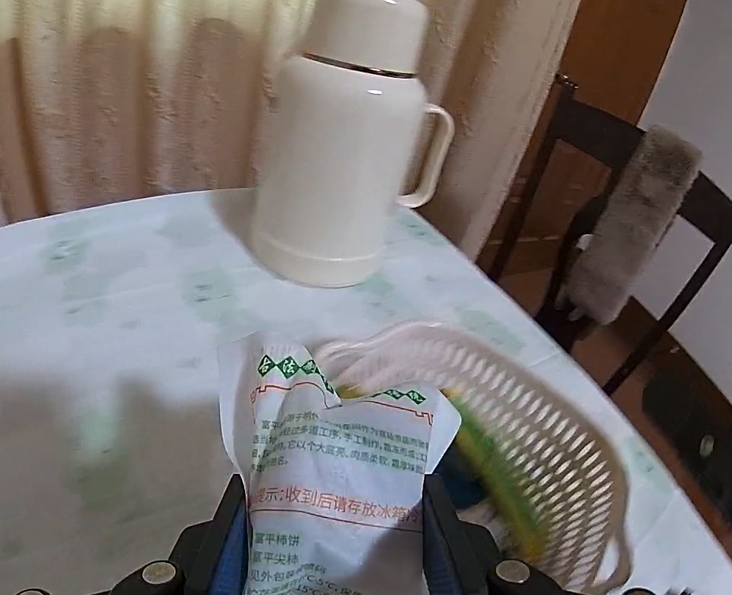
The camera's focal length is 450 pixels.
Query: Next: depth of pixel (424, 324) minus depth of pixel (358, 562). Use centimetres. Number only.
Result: 16.9
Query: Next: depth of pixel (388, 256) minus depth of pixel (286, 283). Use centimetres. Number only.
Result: 7.2
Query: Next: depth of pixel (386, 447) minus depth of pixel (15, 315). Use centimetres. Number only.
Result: -16.2
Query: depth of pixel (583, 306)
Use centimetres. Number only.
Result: 77.4
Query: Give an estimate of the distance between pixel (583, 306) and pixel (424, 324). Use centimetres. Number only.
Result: 63.3
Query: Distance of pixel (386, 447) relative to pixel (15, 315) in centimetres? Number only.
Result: 31.9
